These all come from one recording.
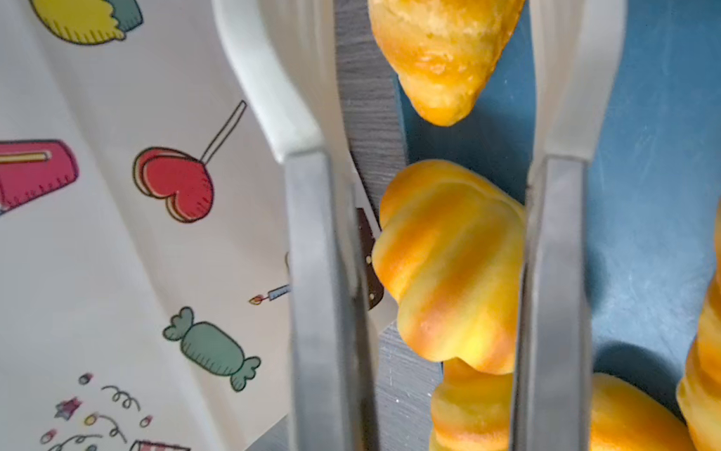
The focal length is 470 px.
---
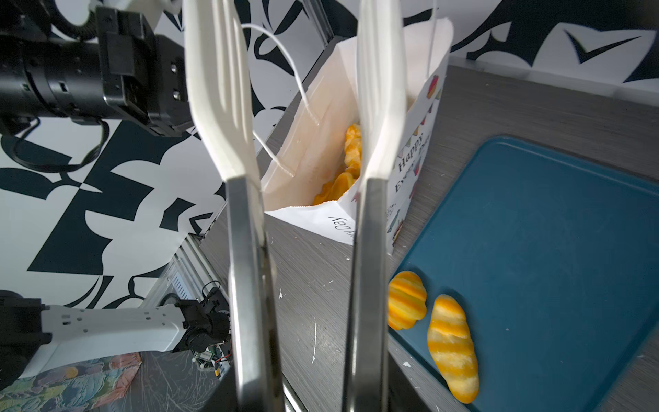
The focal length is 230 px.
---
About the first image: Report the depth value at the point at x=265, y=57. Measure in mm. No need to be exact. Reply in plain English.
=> The picture puts the point at x=265, y=57 at a depth of 70 millimetres.
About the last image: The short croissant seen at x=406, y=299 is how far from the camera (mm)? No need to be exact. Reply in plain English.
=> Relative to the camera, the short croissant seen at x=406, y=299 sits at a depth of 366 millimetres.
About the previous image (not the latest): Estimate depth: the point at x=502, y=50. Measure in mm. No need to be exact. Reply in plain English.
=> The range from the camera to the point at x=502, y=50 is 150 millimetres.
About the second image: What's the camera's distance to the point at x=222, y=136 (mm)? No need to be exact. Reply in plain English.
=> The point at x=222, y=136 has a depth from the camera of 64 millimetres.
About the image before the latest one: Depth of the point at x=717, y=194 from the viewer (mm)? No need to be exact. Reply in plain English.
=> From where the picture was taken, the point at x=717, y=194 is about 126 millimetres away.
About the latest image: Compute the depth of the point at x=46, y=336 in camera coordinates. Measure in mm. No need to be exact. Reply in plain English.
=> The depth of the point at x=46, y=336 is 281 millimetres.
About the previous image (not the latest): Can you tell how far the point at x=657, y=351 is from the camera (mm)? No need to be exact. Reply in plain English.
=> Judging by eye, the point at x=657, y=351 is 161 millimetres from the camera.
